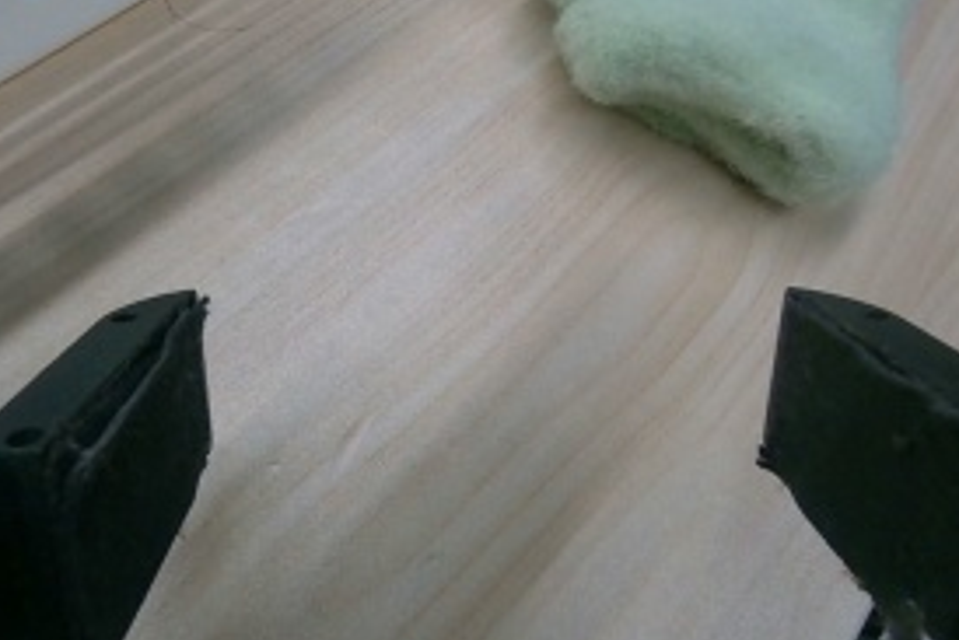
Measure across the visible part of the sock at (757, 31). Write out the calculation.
Real span: about 7.8 cm
Edge pixels: (554, 31), (901, 31)
Apparent span = 901 - 554 = 347 px
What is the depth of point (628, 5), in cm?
15.4
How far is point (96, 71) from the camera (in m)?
0.15
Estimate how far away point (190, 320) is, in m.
0.09
